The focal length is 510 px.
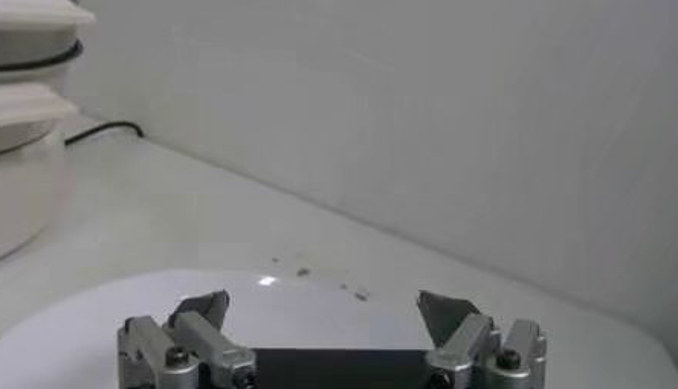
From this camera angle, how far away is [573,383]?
0.42 metres

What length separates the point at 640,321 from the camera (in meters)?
0.55

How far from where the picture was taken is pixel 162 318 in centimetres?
32.9

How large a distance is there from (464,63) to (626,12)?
14.3 cm

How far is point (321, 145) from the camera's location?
58.6cm

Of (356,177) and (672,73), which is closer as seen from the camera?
(672,73)

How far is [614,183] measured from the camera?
51.4cm

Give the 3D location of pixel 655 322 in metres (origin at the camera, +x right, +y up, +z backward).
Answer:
(0.323, -0.131, -0.543)

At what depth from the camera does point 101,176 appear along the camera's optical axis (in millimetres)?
525

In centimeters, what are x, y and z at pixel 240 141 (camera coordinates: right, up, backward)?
(-12.2, 6.6, -61.3)

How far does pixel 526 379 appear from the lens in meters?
0.15

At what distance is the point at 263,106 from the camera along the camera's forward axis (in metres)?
0.59

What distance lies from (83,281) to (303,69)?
0.32 metres

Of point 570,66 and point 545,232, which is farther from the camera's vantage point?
point 545,232

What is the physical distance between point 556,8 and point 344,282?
1.055 ft

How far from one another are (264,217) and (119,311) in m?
0.24

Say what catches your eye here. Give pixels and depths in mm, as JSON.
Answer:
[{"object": "plate", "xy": [35, 359], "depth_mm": 264}]

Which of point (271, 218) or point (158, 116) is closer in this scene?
point (271, 218)
